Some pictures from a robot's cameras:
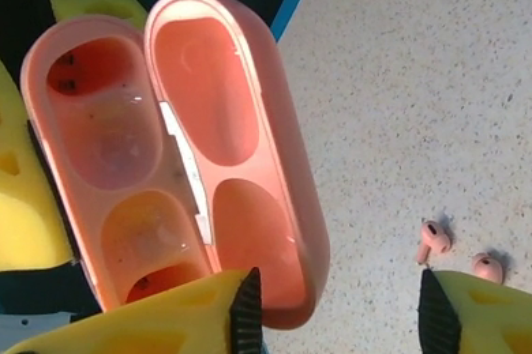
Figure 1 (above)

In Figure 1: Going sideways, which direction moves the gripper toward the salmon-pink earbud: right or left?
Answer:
right
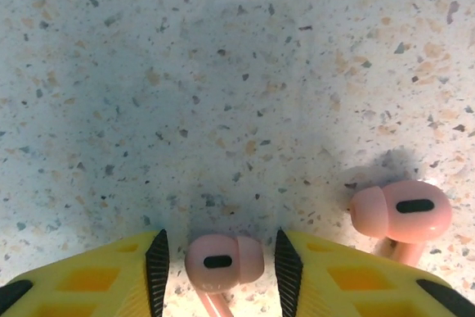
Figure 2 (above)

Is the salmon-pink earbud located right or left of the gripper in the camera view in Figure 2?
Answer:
right
